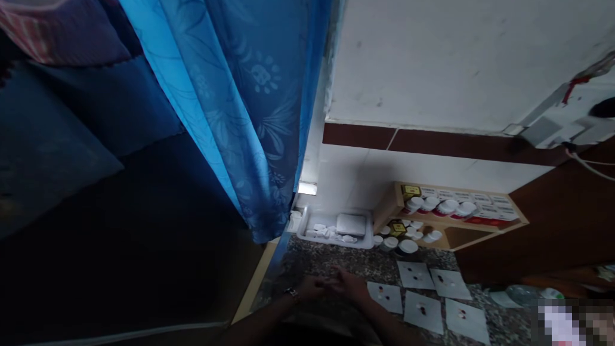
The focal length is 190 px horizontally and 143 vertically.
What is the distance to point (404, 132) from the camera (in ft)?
1.44

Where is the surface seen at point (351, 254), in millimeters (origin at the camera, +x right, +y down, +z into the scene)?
(159, 386, 642)

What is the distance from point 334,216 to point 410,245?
0.28 m

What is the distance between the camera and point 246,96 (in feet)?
1.01

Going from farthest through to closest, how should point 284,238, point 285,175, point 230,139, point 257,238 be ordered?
point 257,238 > point 284,238 > point 285,175 > point 230,139

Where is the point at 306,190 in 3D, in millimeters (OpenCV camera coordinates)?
(-3, 88, 722)

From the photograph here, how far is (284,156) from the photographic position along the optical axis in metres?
0.42

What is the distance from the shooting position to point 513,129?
1.304 ft

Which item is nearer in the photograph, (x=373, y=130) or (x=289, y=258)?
(x=373, y=130)

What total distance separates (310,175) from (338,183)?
12.9 cm

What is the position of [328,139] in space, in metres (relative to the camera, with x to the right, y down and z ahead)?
(0.051, -0.110, 0.488)

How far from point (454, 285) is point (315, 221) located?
522mm

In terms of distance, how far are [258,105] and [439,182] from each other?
1.739ft

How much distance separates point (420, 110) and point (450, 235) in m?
0.67

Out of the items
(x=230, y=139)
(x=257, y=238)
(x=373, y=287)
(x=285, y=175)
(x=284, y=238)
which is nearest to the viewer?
(x=230, y=139)

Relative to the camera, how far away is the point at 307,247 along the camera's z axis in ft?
2.18

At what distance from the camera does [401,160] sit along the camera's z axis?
0.50 meters

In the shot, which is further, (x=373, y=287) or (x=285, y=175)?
(x=373, y=287)

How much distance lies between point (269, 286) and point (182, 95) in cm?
71.3

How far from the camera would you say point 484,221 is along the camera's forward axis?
504mm

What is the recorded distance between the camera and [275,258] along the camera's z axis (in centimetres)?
62.5

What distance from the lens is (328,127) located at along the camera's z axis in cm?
46.7

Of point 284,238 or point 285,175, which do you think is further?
point 284,238
